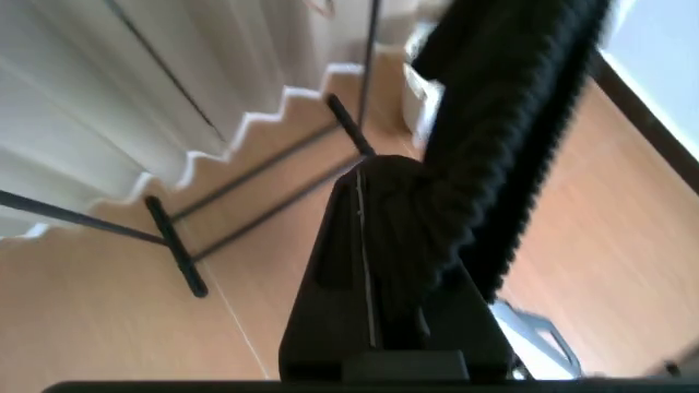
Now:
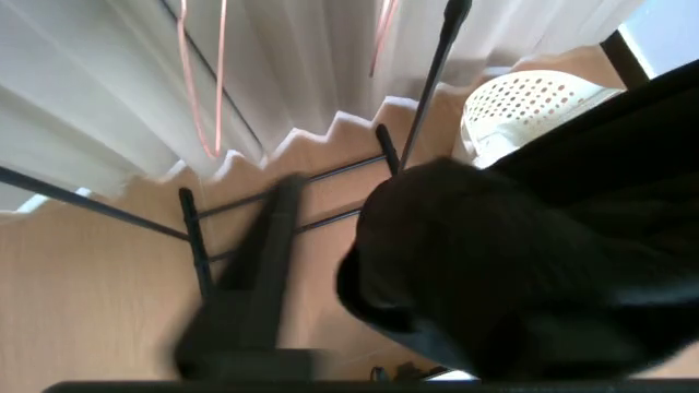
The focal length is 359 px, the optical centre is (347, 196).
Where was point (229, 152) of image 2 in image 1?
[191, 153]
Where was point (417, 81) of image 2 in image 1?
[357, 42]
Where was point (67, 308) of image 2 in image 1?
[55, 345]
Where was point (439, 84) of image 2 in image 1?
[378, 44]
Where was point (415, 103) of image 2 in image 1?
[358, 66]
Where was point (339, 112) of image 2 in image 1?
[286, 88]
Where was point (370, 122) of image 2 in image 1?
[319, 94]
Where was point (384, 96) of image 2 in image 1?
[327, 64]
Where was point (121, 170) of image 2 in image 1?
[80, 191]
